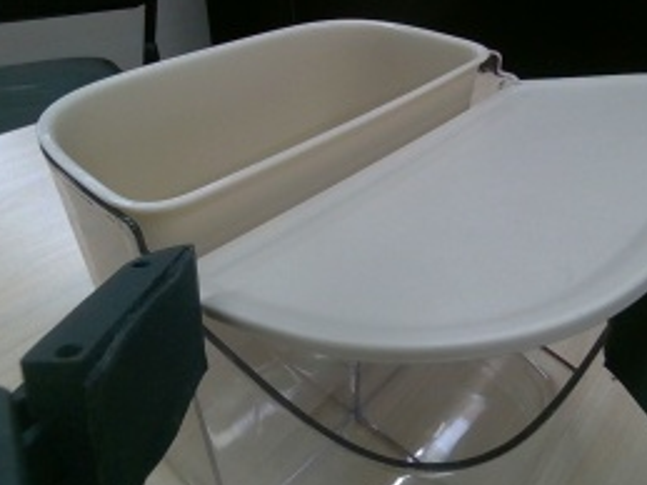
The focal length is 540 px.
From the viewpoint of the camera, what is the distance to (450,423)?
23.4 centimetres

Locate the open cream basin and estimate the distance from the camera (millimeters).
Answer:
[261,111], 222 millimeters

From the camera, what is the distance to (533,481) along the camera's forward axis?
0.213 metres

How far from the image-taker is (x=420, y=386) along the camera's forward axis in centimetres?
25.0

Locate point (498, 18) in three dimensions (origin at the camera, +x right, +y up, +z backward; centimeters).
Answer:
(27.9, 35.6, -84.5)

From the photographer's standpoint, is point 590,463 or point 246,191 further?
point 590,463

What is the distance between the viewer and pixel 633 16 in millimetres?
699

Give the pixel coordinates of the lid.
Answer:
(498, 208)

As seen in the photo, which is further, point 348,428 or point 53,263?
point 53,263

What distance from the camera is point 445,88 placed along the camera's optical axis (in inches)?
7.34

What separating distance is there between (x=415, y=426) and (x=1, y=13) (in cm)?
98.9

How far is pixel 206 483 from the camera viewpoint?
0.200 metres

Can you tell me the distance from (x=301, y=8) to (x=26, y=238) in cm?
97.2

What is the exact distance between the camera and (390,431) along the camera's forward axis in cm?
23.2

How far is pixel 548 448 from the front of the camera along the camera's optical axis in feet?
0.736

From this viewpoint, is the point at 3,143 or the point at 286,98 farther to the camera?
the point at 3,143

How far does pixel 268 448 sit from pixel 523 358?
0.130 m

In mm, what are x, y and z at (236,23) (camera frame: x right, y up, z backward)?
(-215, 544, -1358)

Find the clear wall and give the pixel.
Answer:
(373, 421)

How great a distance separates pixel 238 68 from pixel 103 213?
107 millimetres
